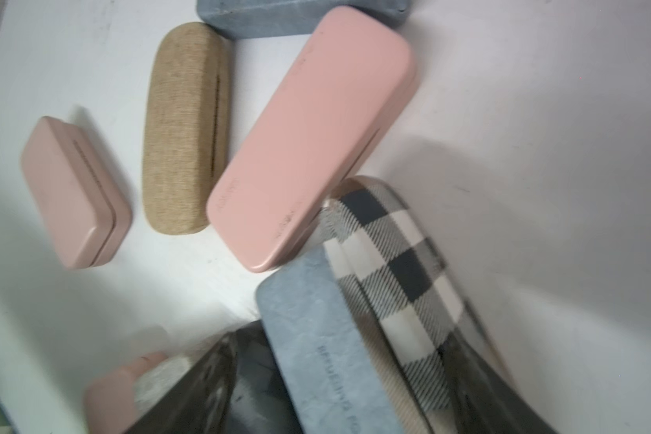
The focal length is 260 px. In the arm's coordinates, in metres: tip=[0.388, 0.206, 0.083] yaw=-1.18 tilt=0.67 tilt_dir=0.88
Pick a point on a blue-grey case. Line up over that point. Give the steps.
Blue-grey case: pixel (314, 329)
Where the gripper would land: (376, 297)
Error right in the picture ≈ -0.019 m
Error up in the picture ≈ -0.005 m
Picture right, in the arm's axes = (cos(yaw), sin(yaw)) = (cos(-1.18), sin(-1.18)) = (0.381, -0.925)
Picture up, in the arm's axes = (-sin(yaw), cos(yaw)) = (0.925, 0.381)
Move = error right · picture right + error up · picture up = -0.019 · (0.381, -0.925) + (-0.005) · (0.925, 0.381) = (-0.012, 0.016) m
Target = tip + move = (0.388, 0.206) + (-0.012, 0.016) = (0.376, 0.222) m
Length of the move = √((-0.012)² + 0.016²) = 0.02000 m
Already lined up (within 0.02 m)? 0.02000 ≥ 0.02, so no
